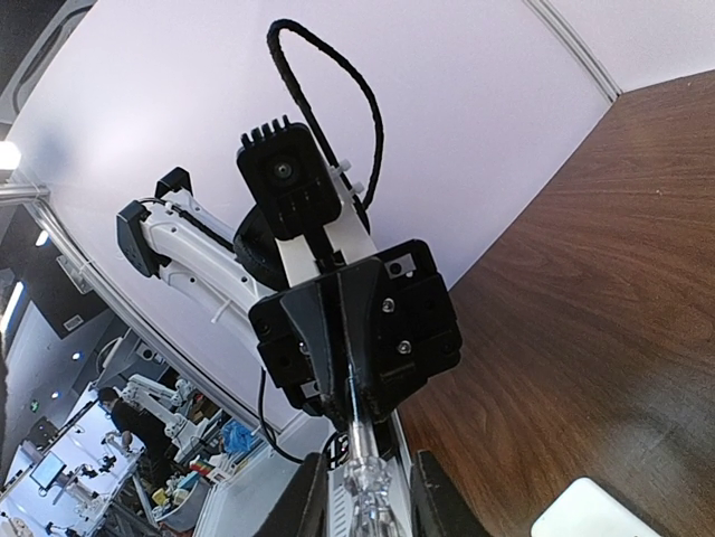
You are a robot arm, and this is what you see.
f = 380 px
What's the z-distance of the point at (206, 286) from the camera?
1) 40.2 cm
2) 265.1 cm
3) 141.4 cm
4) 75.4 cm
1
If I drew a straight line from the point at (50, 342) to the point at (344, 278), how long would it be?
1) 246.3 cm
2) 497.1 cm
2
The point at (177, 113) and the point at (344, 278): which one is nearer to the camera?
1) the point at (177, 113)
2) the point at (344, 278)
2
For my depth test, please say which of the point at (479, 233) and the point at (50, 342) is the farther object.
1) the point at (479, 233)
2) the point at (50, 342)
2
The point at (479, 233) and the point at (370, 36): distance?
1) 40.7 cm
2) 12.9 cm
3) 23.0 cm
1
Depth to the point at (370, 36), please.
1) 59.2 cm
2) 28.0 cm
1
